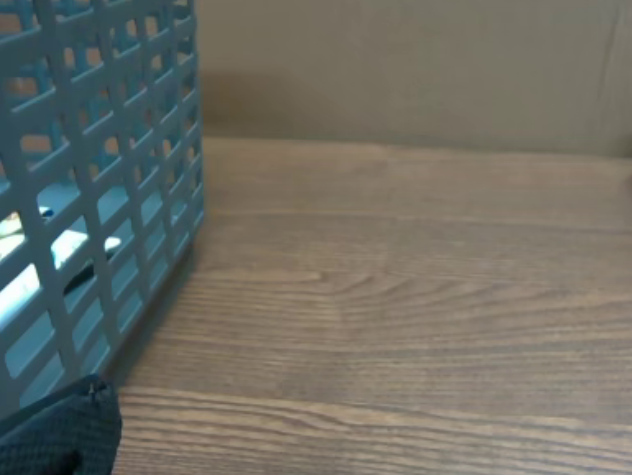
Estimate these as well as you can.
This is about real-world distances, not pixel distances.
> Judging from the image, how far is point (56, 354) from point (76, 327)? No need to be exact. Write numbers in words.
Sixteen millimetres
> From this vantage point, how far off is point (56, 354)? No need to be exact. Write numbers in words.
Two hundred forty-one millimetres
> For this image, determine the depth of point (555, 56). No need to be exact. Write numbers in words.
Five hundred twenty-eight millimetres
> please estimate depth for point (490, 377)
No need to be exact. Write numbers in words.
Three hundred sixteen millimetres
